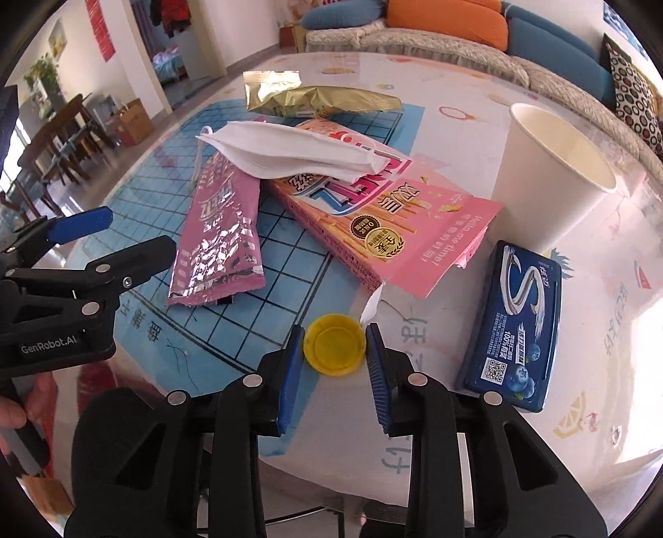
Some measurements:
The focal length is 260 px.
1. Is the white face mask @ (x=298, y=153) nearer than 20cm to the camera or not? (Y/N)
Y
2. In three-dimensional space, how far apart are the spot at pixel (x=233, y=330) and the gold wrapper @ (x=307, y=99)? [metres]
Best guess: 0.195m.
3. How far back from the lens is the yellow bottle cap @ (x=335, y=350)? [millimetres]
About 117mm from the camera.
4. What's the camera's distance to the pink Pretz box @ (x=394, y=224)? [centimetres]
It's about 13.1cm away.
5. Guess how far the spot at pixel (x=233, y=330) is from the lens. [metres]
0.137m or so.
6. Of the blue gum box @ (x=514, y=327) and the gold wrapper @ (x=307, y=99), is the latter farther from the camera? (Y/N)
Y
